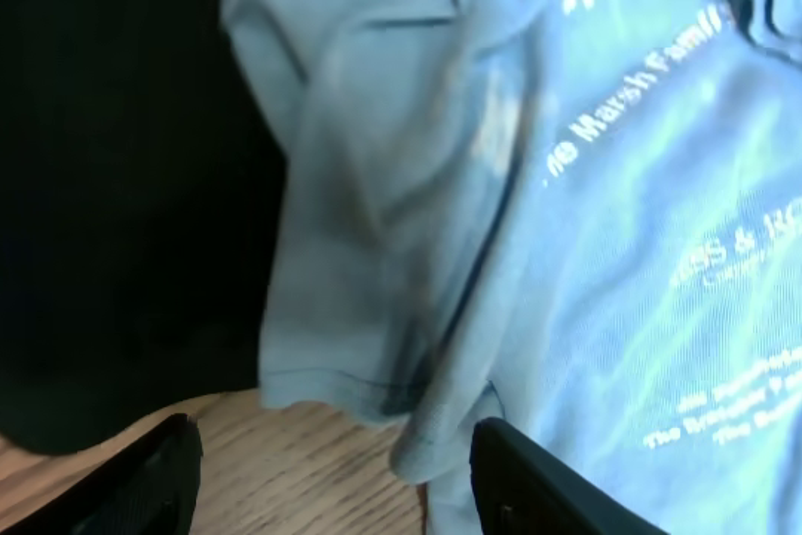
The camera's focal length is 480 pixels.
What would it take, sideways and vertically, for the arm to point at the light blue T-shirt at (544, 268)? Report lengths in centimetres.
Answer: The move is 5.3 cm to the right and 2.0 cm up.
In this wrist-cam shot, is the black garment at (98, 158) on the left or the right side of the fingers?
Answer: My answer: left.
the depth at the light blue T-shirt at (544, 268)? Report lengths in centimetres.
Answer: It's 12.1 cm away.
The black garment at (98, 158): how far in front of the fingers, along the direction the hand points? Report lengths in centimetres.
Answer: Approximately 5.1 cm.
